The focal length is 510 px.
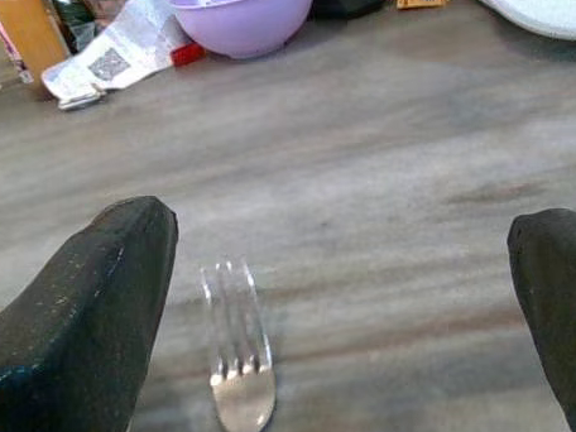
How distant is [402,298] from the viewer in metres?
0.20

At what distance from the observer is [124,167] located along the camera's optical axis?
0.35 m

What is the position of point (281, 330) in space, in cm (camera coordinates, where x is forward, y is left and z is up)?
(20.5, 0.3, -4.5)

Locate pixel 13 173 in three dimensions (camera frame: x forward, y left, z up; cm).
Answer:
(38.7, 20.9, 3.2)

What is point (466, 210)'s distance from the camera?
0.24 m

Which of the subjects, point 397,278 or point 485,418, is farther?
point 397,278

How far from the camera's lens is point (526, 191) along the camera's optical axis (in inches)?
9.38

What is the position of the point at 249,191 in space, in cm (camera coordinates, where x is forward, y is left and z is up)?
(29.1, 2.2, 1.4)

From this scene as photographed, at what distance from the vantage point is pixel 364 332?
0.20 metres

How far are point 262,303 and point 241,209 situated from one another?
0.07 meters

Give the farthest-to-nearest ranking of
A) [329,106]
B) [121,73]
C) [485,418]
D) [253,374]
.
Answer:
[121,73] > [329,106] > [253,374] > [485,418]

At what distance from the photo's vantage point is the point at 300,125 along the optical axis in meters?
0.34

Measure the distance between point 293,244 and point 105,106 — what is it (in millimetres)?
291

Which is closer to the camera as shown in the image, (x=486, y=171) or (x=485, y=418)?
(x=485, y=418)

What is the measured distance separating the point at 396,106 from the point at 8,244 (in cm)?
25.4

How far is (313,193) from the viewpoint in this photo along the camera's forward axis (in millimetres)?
274

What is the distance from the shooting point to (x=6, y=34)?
1.539ft

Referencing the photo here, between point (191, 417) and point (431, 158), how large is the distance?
17.8cm

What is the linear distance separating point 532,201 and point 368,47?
238mm

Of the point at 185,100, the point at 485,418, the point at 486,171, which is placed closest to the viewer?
the point at 485,418

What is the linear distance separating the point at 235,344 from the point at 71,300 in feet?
0.48

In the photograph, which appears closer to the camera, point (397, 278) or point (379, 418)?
point (379, 418)

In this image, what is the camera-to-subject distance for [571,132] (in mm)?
266
